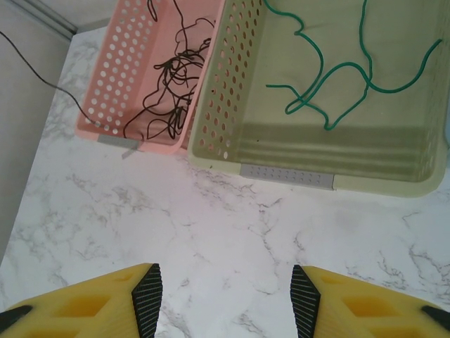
Question: please estimate depth for the pale green basket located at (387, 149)
Report lengths in cm.
Answer: 26.5

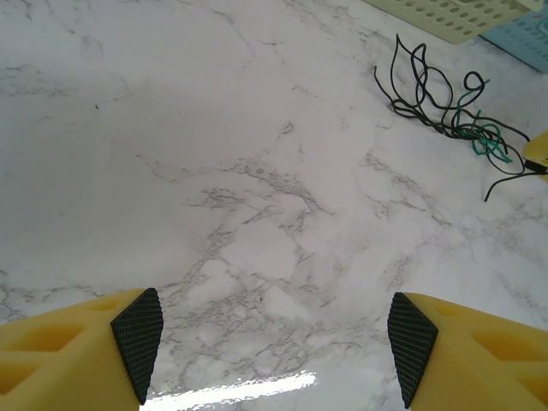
Question: please estimate depth for the pale green basket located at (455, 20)
Report lengths in cm.
Answer: 34.1

